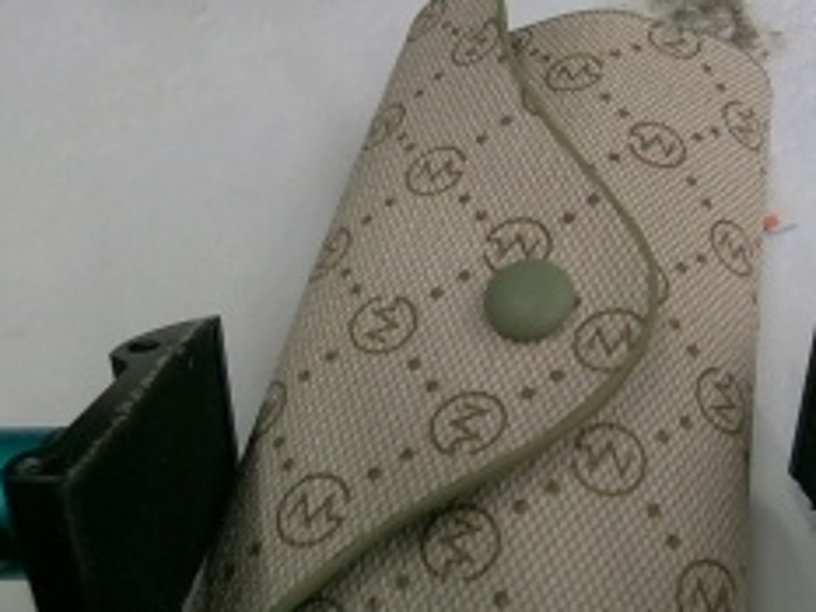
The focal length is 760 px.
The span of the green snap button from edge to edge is 1 cm.
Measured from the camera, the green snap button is 9 cm away.
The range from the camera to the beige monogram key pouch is 8 cm.
